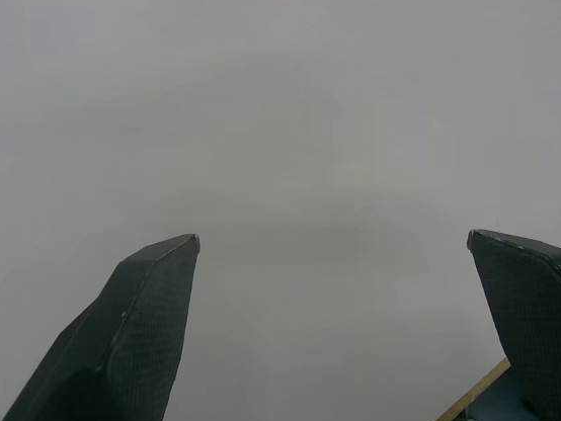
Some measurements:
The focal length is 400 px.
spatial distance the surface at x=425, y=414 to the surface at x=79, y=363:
4 in.
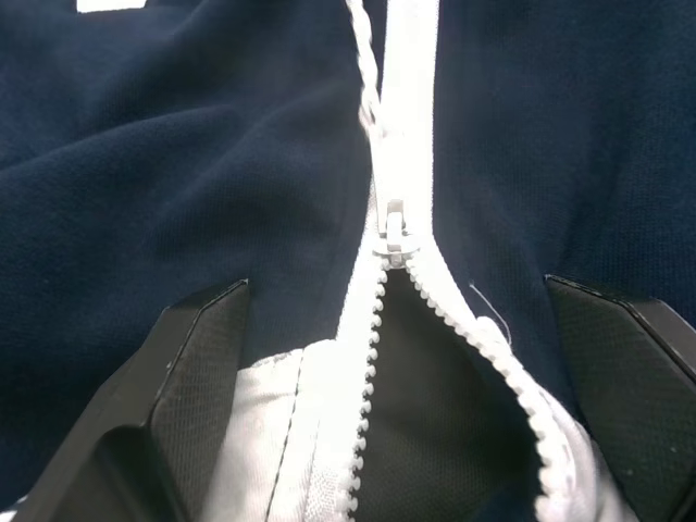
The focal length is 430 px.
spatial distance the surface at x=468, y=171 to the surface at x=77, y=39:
5 in.
